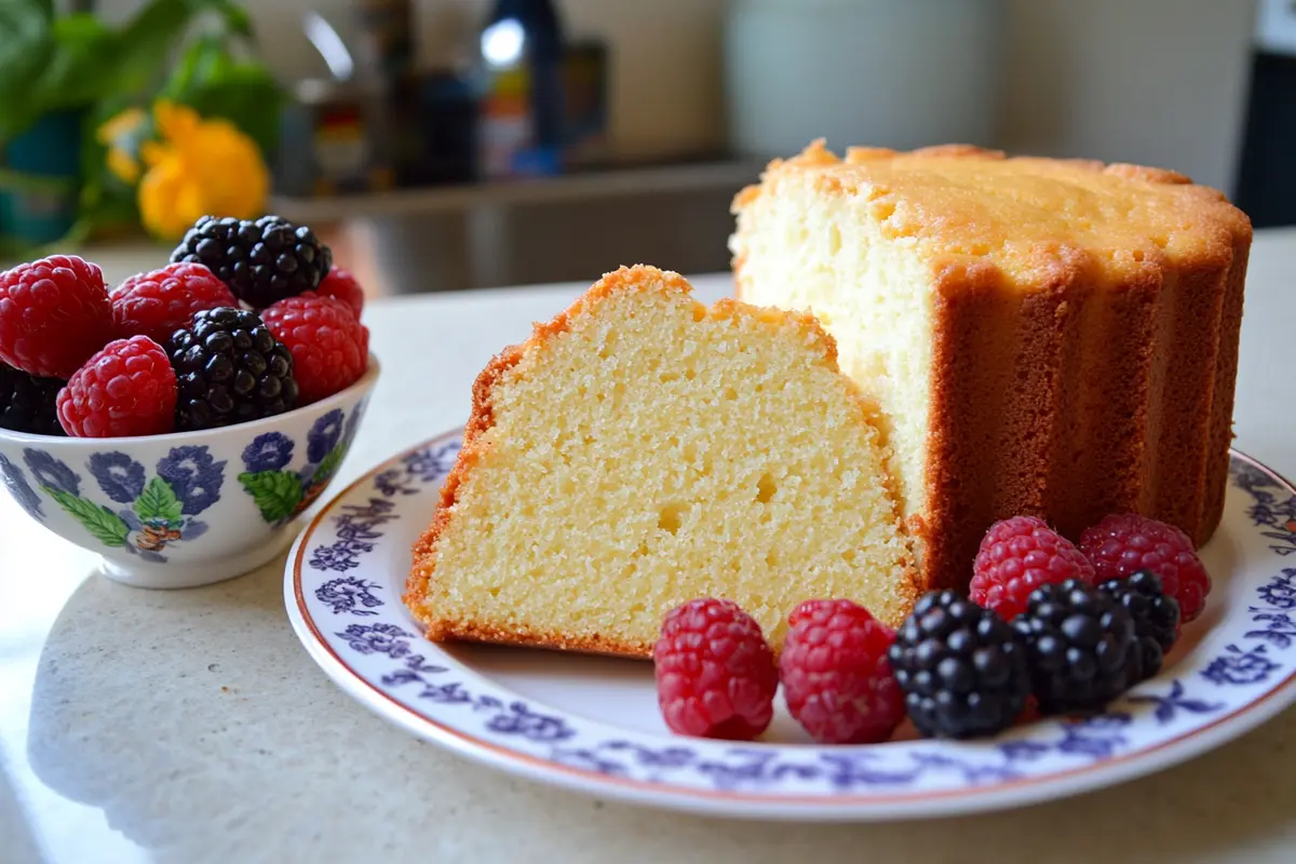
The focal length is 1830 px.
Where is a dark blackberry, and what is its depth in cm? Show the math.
Position in the image: (257, 257)
Edge pixels: (180, 242), (328, 270)
Apparent span = sqrt((328 - 180)^2 + (270 - 242)^2) = 151 px
Physical span: about 3.0 cm
Depth = focal length * physical span / apparent span = 1830 * 3.0 / 151 = 36.4 cm
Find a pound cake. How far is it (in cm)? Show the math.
Position in the image: (657, 476)
Edge pixels: (416, 543), (875, 437)
Apparent span = sqrt((875 - 416)^2 + (543 - 437)^2) = 471 px
Physical span: about 8.6 cm
Depth = focal length * physical span / apparent span = 1830 * 8.6 / 471 = 33.4 cm
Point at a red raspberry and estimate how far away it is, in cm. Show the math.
Position in the image: (840, 674)
Edge pixels: (814, 599), (864, 742)
Apparent span = sqrt((864 - 814)^2 + (742 - 599)^2) = 151 px
Physical span: about 2.4 cm
Depth = focal length * physical span / apparent span = 1830 * 2.4 / 151 = 29.1 cm
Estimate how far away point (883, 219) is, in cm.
35.4
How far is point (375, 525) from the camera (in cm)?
36.2
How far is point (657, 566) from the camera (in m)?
0.333
